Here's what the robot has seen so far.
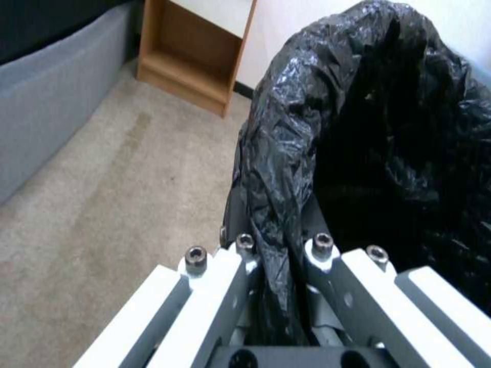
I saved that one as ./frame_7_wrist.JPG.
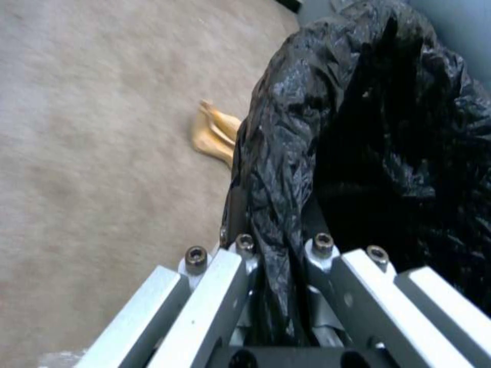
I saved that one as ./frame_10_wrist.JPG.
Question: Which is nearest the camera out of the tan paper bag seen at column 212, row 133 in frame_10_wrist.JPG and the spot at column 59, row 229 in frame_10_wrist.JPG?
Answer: That's the spot at column 59, row 229 in frame_10_wrist.JPG.

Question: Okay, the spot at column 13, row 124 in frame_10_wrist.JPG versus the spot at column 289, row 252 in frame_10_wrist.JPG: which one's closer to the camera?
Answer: Looks like the spot at column 289, row 252 in frame_10_wrist.JPG.

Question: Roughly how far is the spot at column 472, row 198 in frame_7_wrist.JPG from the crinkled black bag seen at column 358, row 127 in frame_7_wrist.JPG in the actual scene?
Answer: Estimated: 0.086 m.

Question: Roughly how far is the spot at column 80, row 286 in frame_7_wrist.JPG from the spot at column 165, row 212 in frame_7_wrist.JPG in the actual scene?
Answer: 0.236 m or so.

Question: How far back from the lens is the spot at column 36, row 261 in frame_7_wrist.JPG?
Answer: Around 0.454 m.

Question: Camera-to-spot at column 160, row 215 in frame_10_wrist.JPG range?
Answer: Looks like 0.447 m.

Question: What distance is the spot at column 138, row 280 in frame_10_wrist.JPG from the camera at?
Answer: Looks like 0.381 m.

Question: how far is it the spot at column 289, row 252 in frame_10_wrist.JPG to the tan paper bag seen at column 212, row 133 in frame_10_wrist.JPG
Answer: roughly 0.481 m

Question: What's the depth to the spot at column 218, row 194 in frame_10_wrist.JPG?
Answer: Approximately 0.532 m.

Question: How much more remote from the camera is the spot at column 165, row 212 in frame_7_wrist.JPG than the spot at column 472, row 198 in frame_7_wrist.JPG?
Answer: It's 0.479 m farther away.

